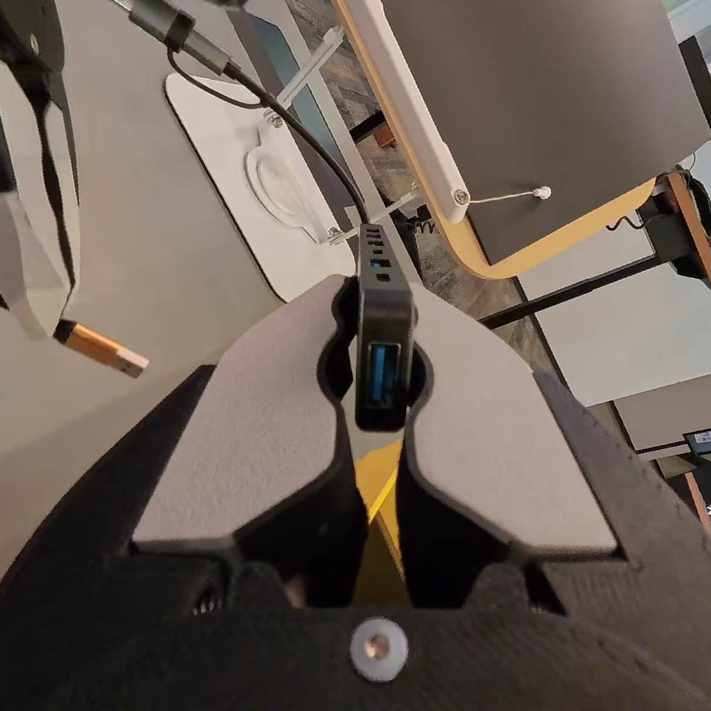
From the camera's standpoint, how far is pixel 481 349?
9.8cm

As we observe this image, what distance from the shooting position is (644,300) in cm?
421.7

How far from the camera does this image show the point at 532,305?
6.681 ft

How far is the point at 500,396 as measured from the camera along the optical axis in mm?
87

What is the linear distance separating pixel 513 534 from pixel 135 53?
455 mm

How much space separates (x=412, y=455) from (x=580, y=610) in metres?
0.03

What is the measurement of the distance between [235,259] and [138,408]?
15.8 cm

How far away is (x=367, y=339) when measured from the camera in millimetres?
90

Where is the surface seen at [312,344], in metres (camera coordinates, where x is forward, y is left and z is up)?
(0.100, 0.009, 0.003)

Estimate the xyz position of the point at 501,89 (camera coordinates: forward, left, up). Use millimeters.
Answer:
(374, -121, 222)

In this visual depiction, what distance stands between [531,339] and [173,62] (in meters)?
4.46

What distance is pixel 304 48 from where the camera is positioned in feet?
2.14

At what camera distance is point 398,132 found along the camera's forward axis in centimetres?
35.8

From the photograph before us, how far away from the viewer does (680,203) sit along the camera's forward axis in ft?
4.58

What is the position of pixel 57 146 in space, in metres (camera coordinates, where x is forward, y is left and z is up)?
(0.190, 0.119, 0.085)

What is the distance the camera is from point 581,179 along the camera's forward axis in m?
0.40

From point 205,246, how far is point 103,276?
3.71 inches
